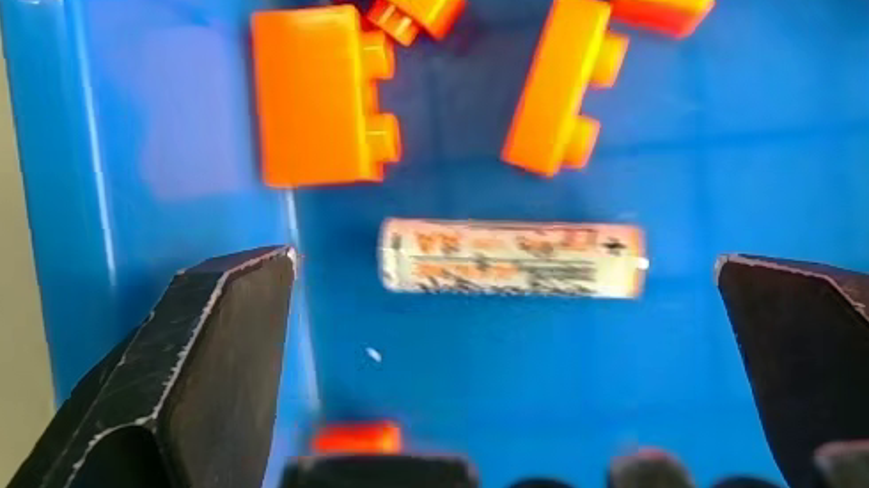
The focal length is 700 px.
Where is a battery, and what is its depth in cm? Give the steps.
Location: (426, 256)
Opposite edges: (378, 254), (647, 262)
Size in the image = √((647 - 378)² + (262 - 254)²) = 269 px
Physical size ≈ 4.8 cm
Distance from the camera = focal length × physical size / size in the image = 700 × 4.8 / 269 = 12.5 cm
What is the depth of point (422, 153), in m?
0.136
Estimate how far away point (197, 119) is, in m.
0.108
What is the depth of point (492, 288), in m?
0.125
